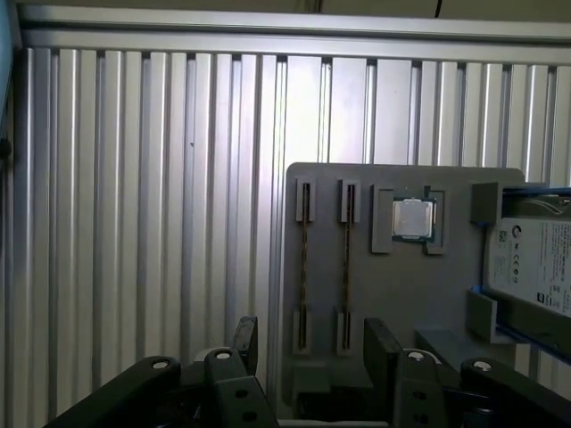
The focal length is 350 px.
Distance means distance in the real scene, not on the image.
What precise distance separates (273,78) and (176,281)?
19.8cm

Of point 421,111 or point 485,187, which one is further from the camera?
point 421,111

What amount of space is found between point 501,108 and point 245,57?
9.01 inches

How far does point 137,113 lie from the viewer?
0.307 meters

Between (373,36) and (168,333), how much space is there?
1.051ft

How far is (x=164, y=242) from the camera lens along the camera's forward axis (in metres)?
0.311

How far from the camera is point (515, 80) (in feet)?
0.999

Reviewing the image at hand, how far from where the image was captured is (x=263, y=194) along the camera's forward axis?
309 millimetres

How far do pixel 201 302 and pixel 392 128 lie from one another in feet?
0.744

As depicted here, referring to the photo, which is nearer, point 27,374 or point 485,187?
point 485,187

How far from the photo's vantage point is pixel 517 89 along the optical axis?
1.002ft

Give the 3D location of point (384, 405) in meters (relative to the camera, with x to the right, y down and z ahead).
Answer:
(0.030, 0.058, 0.108)

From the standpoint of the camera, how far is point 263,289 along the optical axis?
312 mm

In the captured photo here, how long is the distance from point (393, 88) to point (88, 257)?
1.005ft

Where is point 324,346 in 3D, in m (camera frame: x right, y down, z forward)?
(0.033, 0.112, 0.307)

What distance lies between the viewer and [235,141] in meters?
0.308

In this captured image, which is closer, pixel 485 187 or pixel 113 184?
pixel 485 187

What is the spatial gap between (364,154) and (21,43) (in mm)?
314

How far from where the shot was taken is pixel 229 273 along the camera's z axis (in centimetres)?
31.2

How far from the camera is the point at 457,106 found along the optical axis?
0.305 m

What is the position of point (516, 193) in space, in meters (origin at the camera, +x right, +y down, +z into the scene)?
(0.173, -0.019, 0.262)
